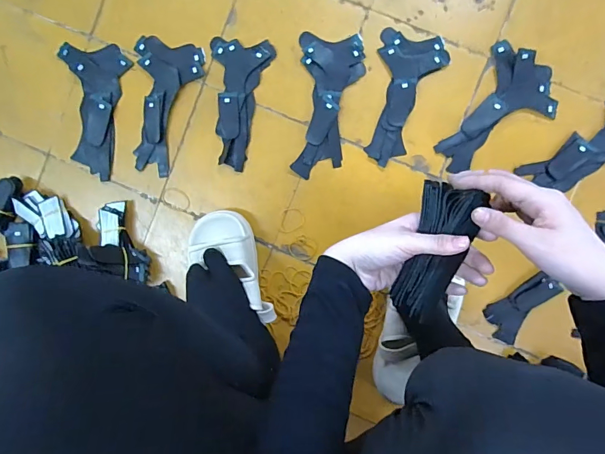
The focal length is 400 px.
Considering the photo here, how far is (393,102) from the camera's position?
61.5 centimetres

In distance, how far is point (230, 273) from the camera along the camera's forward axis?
595mm

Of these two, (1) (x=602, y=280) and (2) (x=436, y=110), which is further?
(2) (x=436, y=110)

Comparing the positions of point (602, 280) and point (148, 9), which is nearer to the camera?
point (602, 280)

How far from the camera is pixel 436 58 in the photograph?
609 millimetres

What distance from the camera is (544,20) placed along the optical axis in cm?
60.1

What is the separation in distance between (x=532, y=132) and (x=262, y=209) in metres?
0.43

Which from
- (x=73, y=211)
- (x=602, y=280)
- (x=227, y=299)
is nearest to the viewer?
(x=602, y=280)

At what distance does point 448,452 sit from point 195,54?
2.032 ft

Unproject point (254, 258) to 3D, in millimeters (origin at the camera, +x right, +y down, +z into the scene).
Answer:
(-73, 49, 618)

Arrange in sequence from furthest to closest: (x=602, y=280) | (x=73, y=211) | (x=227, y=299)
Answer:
(x=73, y=211) > (x=227, y=299) > (x=602, y=280)

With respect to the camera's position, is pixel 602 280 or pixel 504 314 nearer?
pixel 602 280

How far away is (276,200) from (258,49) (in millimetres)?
234

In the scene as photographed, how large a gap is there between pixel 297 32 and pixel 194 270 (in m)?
0.39

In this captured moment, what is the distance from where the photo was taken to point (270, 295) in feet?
2.10

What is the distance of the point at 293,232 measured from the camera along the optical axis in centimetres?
64.2

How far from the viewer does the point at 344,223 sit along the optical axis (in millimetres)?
640

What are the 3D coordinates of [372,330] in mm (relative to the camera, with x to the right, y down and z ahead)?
(111, 165, 639)

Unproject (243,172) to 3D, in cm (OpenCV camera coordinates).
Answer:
(-9.3, -8.7, 63.7)

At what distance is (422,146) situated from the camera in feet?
2.03

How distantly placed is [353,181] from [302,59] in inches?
7.97

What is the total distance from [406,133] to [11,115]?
2.033ft

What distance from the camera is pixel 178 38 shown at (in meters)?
0.62
